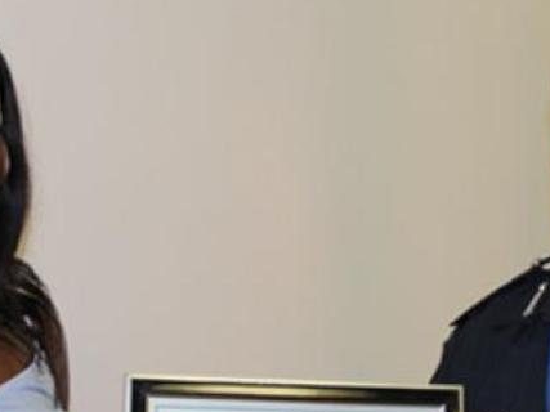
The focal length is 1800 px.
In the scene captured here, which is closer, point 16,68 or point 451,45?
point 16,68

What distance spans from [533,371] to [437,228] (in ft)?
4.26

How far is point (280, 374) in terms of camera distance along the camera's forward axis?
139 inches

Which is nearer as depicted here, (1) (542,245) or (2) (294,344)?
(2) (294,344)

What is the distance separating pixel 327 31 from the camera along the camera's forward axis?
11.9 ft

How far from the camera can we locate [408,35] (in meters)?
3.88

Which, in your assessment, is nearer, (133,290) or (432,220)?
(133,290)

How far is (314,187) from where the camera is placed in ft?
11.8

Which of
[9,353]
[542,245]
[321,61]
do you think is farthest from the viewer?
[542,245]

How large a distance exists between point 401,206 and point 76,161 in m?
1.06

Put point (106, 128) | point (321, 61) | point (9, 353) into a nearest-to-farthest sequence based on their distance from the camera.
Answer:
point (9, 353) < point (106, 128) < point (321, 61)

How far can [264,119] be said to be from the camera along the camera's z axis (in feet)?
11.3

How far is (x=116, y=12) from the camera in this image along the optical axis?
10.1 feet

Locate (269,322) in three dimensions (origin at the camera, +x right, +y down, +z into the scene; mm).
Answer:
(-10, 225, 3477)

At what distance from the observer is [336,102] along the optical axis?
3.66m

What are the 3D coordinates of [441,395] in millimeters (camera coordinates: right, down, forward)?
(234, 268, 2537)

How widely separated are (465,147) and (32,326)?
1754 millimetres

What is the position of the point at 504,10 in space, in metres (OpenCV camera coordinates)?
(0.54, -0.46, 4.22)

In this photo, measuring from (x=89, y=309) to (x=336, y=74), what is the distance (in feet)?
2.89

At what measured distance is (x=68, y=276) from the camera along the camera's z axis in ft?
9.82

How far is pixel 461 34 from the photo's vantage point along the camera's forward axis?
160 inches

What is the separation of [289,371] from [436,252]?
590 mm

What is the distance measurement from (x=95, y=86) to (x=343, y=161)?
2.61ft
